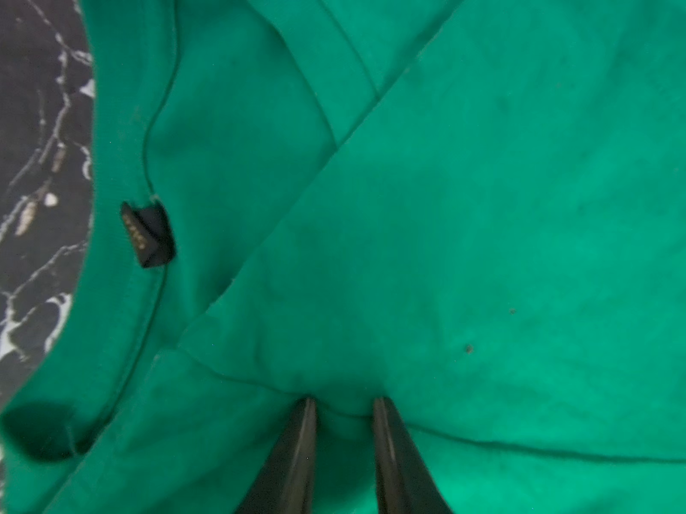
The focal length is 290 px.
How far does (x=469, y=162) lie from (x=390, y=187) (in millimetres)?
26

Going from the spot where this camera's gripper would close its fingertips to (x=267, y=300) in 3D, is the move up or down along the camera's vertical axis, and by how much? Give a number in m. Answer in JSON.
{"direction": "up", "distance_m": 0.035}

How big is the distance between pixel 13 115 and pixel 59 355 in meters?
0.072

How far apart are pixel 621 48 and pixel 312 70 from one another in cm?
9.6

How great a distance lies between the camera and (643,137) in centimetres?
8.8

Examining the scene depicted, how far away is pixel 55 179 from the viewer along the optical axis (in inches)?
3.59

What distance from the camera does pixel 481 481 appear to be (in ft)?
0.327

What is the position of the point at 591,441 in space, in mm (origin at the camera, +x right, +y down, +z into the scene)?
(87, 60, 100)

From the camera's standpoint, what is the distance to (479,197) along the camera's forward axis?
91 millimetres

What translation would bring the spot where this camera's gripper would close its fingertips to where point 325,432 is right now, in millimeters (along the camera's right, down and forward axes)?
(-8, 7, 2)

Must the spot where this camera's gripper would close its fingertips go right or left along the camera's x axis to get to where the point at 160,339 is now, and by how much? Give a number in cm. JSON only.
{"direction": "left", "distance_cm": 6.4}

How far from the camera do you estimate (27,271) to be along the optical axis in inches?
3.65

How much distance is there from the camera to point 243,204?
9.6 centimetres

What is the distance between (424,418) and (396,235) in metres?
0.060

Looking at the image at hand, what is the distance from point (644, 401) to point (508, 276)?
0.063m

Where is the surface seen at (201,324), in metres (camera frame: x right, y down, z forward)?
(-0.047, 0.021, 0.097)

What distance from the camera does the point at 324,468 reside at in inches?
3.80

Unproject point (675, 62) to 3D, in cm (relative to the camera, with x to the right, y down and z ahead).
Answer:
(10.3, -5.6, 8.5)

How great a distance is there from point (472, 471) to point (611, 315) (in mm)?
68

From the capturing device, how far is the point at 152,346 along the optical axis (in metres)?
0.101

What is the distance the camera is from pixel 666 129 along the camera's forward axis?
0.088m

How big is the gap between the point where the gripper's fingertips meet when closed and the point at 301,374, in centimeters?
2.0
